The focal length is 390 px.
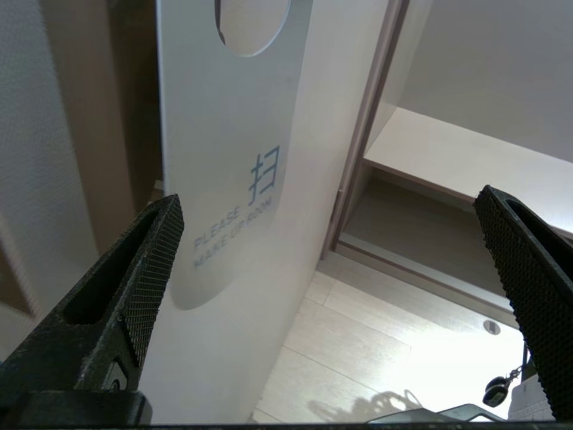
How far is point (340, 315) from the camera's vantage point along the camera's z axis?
47.65 inches

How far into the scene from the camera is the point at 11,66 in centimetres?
11.2

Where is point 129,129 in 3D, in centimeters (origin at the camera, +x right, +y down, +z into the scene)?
(-5.5, -3.0, 13.7)

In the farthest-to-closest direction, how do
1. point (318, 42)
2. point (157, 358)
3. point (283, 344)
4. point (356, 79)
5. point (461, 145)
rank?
point (461, 145), point (283, 344), point (356, 79), point (318, 42), point (157, 358)

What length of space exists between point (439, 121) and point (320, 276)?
745 millimetres

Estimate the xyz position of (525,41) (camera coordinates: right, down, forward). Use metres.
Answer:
(0.753, -0.546, 1.197)

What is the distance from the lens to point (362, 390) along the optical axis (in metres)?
1.034

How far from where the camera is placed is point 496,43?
123.6 cm

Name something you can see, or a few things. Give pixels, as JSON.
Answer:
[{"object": "sign", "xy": [224, 150]}]

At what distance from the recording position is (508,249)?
9.8cm

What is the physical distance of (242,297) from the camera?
1.650ft

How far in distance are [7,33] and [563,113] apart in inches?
60.82

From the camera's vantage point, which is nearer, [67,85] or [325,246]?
[67,85]

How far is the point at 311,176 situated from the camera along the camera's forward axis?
0.686m

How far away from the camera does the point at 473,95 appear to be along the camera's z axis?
135.9 cm

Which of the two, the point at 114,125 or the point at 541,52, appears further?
the point at 541,52

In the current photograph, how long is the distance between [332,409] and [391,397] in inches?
6.73

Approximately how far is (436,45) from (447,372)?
107.0 cm
